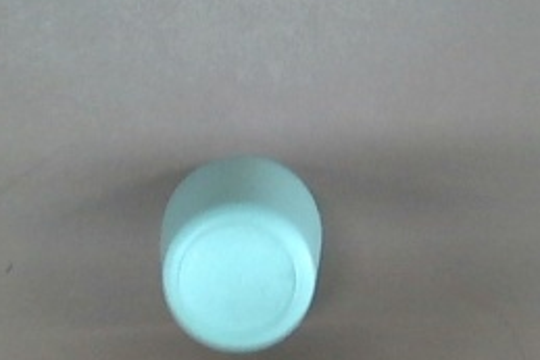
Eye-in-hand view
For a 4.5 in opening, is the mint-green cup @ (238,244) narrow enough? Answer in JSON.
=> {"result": true}
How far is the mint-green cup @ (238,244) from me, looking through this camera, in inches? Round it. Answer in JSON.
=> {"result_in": 12}
